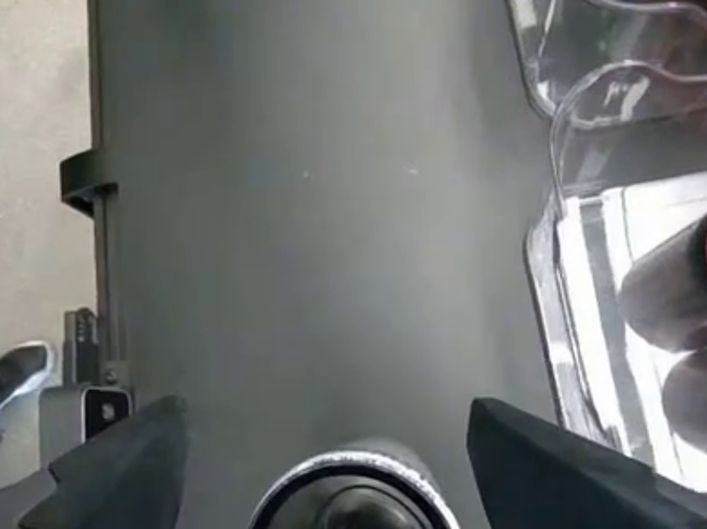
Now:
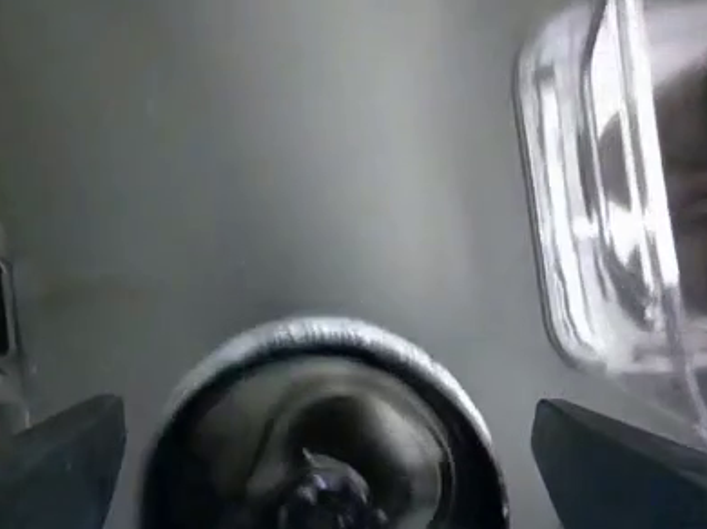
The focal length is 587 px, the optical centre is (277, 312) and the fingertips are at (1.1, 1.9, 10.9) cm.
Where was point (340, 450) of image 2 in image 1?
out of view
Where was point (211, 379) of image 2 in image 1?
[284, 485]
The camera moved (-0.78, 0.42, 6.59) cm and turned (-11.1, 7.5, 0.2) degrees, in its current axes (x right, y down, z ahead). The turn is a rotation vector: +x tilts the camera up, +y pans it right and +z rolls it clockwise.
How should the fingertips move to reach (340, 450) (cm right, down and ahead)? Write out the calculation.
Match in image 1: out of view, so can't triangulate
Depth by eye ≈ 8.7 cm
Right of the camera = (x - centre x) · depth / focal length = (340 - 277) · 8.7 / 587 = 0.9 cm
Down from the camera = (y - centre y) · depth / focal length = (450 - 312) · 8.7 / 587 = 2.0 cm
Offset = (right, down, depth) - fingertips = (0.9, 2.0, 8.7) - (1.1, 1.9, 10.9) = (-0.2, 0.1, -2.2) cm
Between the fingers? yes
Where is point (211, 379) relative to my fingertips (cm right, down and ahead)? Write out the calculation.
Match in image 1: (284, 485)
Lens distortion: small
Without the rotation = (284, 485) rotated by (11.1, -7.5, -0.2) degrees = (208, 367)
Shift in y = 367 - 379 = -12 px
Pixels from centre = 367 - 312 = 55 px
Depth = (focal length · move down - pixels from centre · move ahead) / shift = (587 · 0.42 - 55 · 6.59) / (-12) = (246.54 - 362.45) / (-12) = -115.91 / (-12) = 9.7 cm
Right of the camera = (x - centre x) · depth / focal length = (211 - 277) · 9.7 / 587 = -1.1 cm
Down from the camera = (y - centre y) · depth / focal length = (379 - 312) · 9.7 / 587 = 1.1 cm
Offset = (right, down, depth) - fingertips = (-1.1, 1.1, 9.7) - (1.1, 1.9, 10.9) = (-2.2, -0.8, -1.2) cm
Between the fingers? maybe
